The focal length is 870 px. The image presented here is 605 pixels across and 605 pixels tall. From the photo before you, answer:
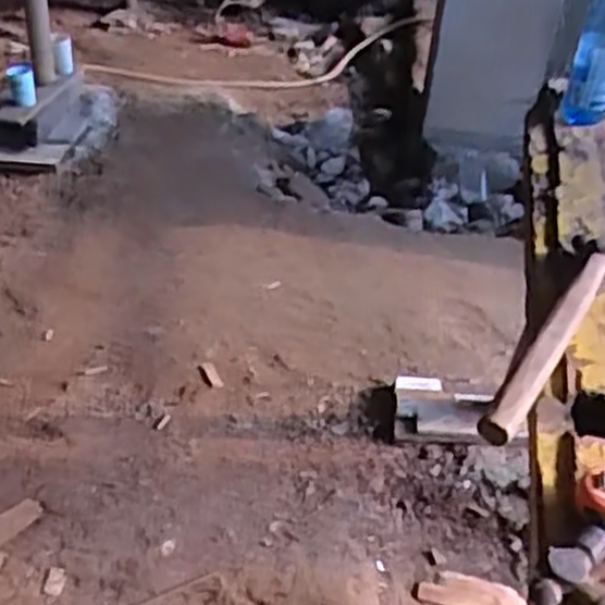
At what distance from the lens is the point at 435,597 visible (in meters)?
1.585

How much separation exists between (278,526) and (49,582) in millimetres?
423

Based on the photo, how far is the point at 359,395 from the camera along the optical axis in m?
1.927

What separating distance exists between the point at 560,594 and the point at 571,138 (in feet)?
2.517

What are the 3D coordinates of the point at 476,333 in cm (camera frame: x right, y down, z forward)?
(41.6, 7.4, 207.0)

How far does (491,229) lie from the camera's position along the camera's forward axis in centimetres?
271.1

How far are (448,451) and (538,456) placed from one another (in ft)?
3.488

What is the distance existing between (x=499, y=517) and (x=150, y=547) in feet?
2.208

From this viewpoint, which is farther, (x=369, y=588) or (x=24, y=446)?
(x=24, y=446)

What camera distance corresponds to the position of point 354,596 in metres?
1.524

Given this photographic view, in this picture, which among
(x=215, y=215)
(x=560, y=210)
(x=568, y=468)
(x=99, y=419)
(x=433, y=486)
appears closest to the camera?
(x=568, y=468)

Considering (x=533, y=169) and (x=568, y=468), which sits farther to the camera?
(x=533, y=169)

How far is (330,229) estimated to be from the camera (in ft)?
8.382

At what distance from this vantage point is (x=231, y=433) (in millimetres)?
1861

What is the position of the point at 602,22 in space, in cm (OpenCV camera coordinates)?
(40.5, -37.8, 116.6)

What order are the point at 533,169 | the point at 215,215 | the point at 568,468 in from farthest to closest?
the point at 215,215 > the point at 533,169 > the point at 568,468

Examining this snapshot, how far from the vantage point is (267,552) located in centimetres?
157.8

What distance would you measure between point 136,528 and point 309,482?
34.6 centimetres

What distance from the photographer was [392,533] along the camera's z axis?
165.3cm

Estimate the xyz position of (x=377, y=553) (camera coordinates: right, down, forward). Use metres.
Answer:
(0.140, 0.472, 1.627)

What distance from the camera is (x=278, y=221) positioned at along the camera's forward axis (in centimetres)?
260.5

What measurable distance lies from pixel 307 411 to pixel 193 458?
0.273 metres
